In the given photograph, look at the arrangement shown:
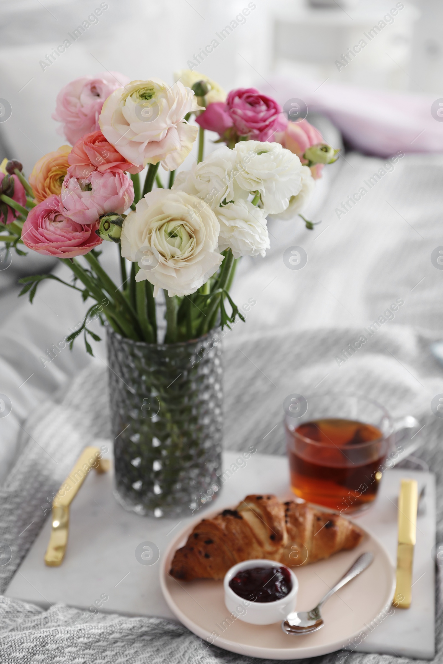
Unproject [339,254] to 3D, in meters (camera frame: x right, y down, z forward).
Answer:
(0.26, -0.17, 1.38)

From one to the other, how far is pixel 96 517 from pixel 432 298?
76 centimetres

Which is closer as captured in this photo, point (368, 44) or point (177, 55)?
point (177, 55)

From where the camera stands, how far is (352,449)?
0.68m

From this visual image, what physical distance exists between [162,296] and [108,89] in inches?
8.3

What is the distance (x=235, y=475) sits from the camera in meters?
0.79

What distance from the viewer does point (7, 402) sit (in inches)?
34.8

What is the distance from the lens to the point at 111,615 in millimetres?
592

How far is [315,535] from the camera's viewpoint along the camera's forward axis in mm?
627

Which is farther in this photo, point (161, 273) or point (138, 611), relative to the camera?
point (138, 611)

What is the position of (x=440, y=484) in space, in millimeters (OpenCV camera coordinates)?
(280, 195, 804)

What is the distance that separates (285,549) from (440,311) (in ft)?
2.19

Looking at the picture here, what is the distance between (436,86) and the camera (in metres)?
3.47

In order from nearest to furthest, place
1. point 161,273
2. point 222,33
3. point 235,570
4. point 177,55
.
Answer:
point 161,273 → point 235,570 → point 177,55 → point 222,33

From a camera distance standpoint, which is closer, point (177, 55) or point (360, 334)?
point (360, 334)

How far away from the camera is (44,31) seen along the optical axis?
1.54 meters

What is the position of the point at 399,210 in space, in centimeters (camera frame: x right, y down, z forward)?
(43, -30, 152)

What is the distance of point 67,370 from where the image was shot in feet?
3.37

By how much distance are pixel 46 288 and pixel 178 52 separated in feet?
3.40

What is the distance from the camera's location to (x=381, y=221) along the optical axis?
1490 mm

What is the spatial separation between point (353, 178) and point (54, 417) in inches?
43.7

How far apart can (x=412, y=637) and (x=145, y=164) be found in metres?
0.48

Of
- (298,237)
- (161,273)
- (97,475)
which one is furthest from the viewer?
(298,237)
